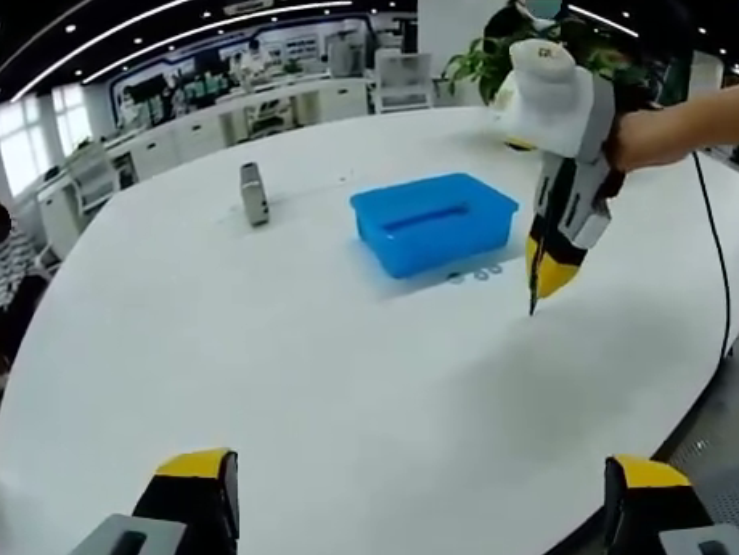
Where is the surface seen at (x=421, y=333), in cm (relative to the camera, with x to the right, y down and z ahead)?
(4.4, 4.8, 28.5)

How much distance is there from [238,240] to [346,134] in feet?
1.763

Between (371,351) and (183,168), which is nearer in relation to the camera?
(371,351)

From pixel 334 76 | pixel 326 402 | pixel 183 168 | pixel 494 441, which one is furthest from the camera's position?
pixel 334 76

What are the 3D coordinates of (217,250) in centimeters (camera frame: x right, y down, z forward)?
(-21.4, -3.9, 44.2)

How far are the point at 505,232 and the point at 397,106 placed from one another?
2.606 metres

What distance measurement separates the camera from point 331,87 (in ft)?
7.711

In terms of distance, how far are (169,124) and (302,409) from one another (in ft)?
9.458

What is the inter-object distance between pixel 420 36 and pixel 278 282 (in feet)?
12.080

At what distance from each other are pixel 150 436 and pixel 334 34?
6.056m

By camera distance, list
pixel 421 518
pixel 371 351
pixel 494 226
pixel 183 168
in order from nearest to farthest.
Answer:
pixel 421 518, pixel 371 351, pixel 494 226, pixel 183 168

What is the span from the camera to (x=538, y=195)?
251 mm

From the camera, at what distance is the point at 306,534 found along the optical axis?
0.162 m

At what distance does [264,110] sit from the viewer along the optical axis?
3.860 m

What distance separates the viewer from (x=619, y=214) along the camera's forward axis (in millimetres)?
423

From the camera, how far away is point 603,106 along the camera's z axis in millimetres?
151

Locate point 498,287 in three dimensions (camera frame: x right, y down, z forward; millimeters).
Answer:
(128, 9, 320)

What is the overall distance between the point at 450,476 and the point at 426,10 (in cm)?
386.6

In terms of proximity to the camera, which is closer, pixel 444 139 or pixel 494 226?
pixel 494 226

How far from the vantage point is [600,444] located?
0.175m

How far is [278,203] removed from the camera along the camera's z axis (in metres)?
0.537

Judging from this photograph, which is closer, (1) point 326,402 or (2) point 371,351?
(1) point 326,402

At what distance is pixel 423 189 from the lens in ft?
1.381
